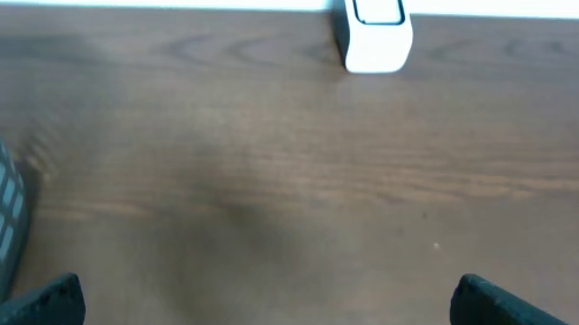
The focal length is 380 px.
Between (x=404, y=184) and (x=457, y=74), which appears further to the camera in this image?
(x=457, y=74)

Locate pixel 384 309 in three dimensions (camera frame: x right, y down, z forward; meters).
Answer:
(0.089, 0.139, 0.367)

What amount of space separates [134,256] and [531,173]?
18.66 inches

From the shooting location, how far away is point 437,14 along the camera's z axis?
65.6cm

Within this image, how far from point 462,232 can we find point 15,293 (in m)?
0.444

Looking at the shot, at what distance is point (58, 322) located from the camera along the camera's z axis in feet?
0.271

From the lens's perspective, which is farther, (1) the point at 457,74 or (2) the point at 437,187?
(1) the point at 457,74

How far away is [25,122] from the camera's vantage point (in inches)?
16.49

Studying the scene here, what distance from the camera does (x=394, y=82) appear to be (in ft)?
1.783

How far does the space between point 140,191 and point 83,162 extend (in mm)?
74

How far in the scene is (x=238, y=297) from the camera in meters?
0.351

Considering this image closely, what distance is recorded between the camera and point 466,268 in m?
0.404

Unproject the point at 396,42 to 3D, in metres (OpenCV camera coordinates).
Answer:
(0.139, -0.157, 0.508)

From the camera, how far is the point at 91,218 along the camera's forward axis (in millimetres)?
369

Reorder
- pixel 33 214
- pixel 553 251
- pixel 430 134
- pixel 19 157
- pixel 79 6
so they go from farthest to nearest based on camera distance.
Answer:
pixel 79 6
pixel 430 134
pixel 553 251
pixel 19 157
pixel 33 214

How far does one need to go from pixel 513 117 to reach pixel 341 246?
33.0 cm

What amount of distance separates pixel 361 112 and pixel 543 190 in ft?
0.778

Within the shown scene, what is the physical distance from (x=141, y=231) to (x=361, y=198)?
0.235 m

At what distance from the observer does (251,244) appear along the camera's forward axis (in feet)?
1.250

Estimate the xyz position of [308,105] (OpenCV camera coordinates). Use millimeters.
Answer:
(23, -74, 495)

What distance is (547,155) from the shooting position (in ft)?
1.676

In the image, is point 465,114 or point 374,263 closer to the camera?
point 374,263

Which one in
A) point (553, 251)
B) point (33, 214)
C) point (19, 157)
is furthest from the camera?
point (553, 251)
